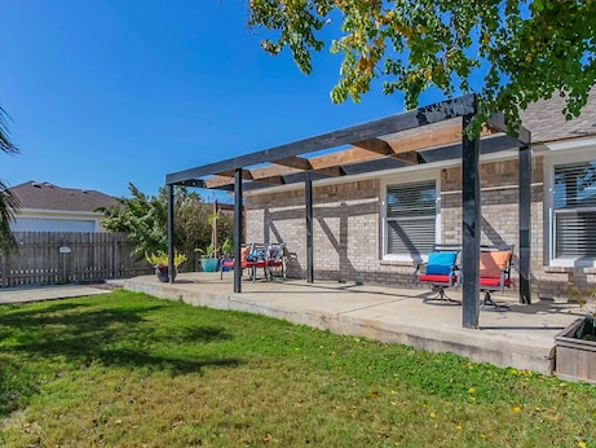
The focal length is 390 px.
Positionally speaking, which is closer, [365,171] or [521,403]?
[521,403]

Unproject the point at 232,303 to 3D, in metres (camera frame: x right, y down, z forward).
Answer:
(-1.28, 1.52, 7.32)

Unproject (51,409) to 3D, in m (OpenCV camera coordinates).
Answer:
(-2.09, 1.57, 3.03)

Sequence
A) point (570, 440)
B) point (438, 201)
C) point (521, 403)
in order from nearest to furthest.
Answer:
point (570, 440), point (521, 403), point (438, 201)

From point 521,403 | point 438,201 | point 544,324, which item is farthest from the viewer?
point 438,201

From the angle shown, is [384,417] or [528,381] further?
[528,381]

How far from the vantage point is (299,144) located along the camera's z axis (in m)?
6.55

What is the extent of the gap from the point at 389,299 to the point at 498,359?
9.34 feet

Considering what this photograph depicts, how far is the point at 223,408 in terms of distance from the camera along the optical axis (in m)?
3.17

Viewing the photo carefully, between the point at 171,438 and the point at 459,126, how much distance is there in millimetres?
5808

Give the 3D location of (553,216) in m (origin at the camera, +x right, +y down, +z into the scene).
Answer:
(4.48, -0.10, 7.53)

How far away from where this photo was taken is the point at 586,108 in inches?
312

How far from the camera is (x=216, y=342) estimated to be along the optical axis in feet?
17.1

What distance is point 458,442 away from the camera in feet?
9.18

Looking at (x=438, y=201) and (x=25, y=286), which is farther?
(x=25, y=286)

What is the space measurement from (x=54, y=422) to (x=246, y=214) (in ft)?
33.6

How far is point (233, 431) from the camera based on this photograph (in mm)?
2796

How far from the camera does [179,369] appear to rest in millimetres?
4099

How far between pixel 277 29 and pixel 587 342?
5.97 m

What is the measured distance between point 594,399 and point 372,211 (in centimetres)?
644

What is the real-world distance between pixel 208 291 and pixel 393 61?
5.39 m

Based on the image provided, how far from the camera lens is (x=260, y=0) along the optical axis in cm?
638

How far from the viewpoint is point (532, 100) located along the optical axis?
12.1 ft
